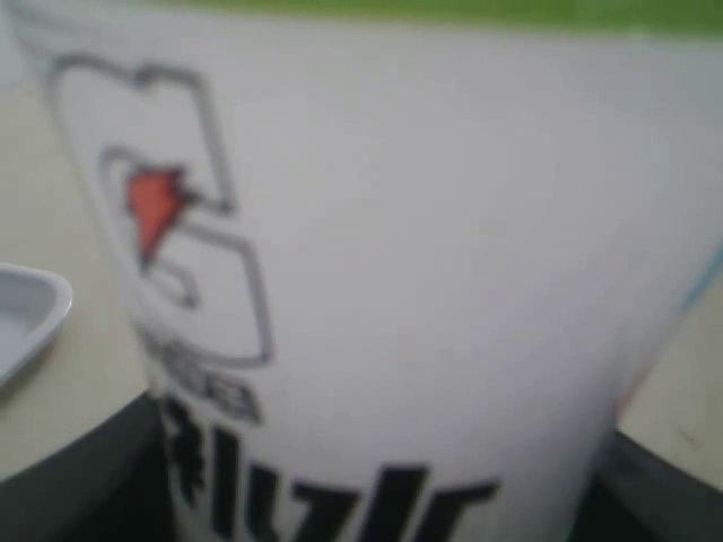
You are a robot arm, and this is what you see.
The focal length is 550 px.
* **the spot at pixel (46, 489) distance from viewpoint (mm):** 61
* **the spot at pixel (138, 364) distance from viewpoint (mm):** 210
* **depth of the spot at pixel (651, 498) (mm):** 63
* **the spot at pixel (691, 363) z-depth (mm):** 188
